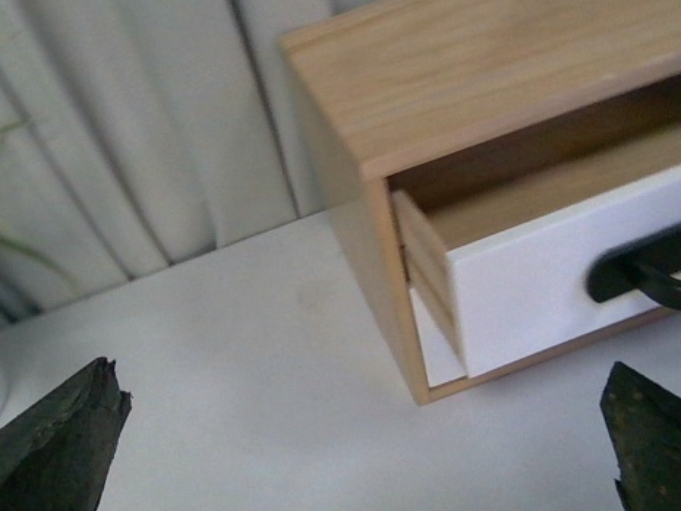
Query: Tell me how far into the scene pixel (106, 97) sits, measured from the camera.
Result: Pixel (106, 97) sits about 20.5 in away.
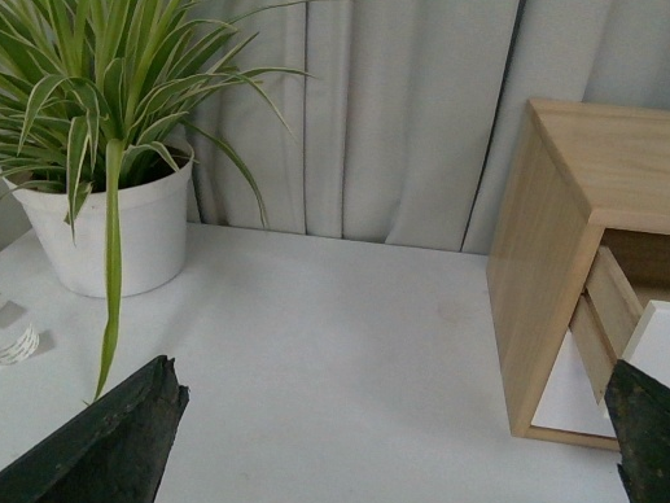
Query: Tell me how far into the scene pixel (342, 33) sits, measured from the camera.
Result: Pixel (342, 33) sits about 20.6 in away.
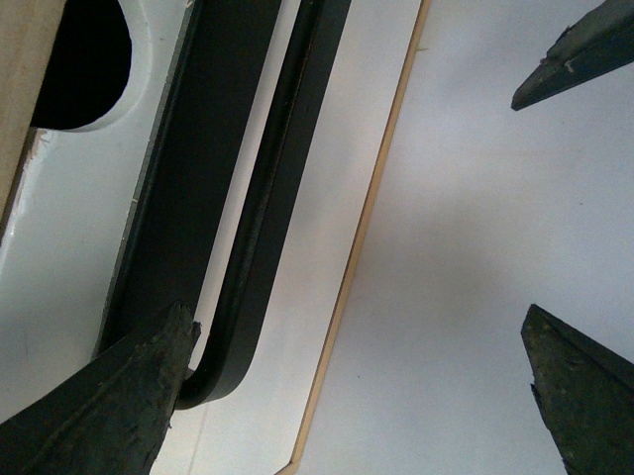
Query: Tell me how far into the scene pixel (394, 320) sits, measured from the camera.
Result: Pixel (394, 320) sits about 9.2 in away.
